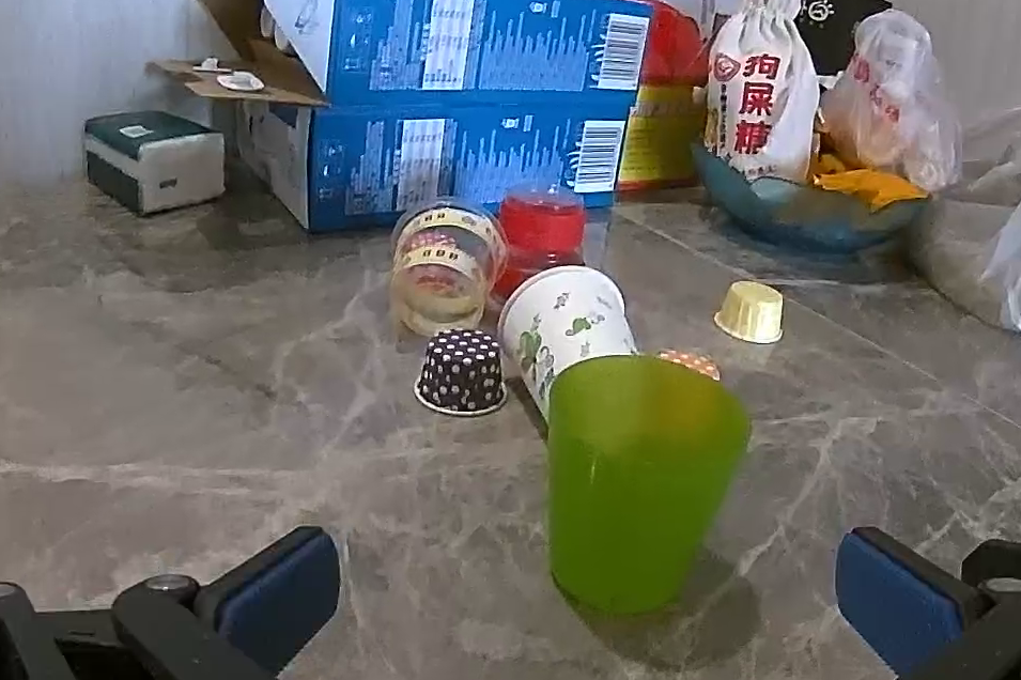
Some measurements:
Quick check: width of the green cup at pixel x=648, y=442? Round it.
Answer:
6 centimetres
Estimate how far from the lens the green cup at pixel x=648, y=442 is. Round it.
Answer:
28 centimetres
